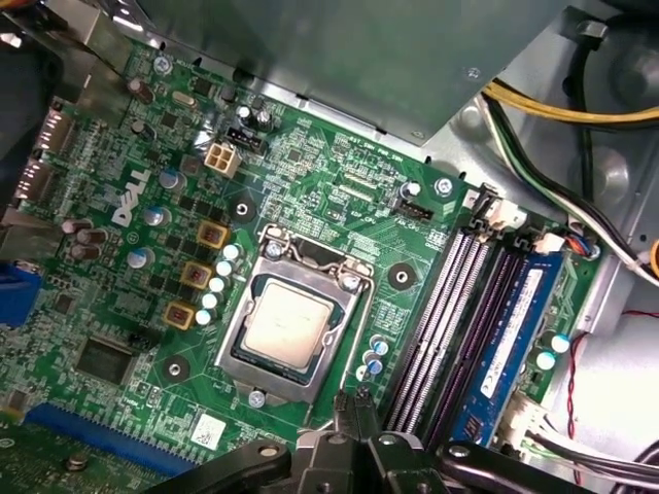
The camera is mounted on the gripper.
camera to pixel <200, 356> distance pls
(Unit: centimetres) 17.7
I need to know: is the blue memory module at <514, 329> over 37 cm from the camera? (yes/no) No
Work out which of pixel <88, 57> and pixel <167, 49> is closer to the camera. pixel <88, 57>
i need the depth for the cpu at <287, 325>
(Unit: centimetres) 17.2
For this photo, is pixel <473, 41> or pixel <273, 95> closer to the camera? pixel <473, 41>
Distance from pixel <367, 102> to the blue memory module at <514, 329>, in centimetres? 10.7
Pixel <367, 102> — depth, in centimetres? 16.2
